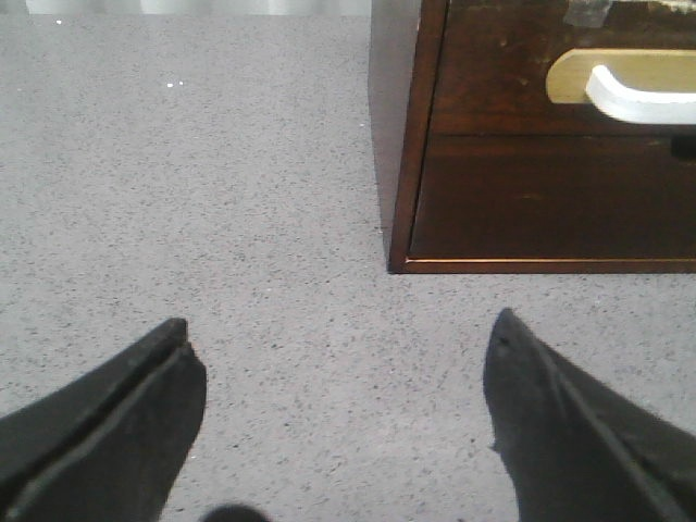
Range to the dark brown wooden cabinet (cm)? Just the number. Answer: 31.1
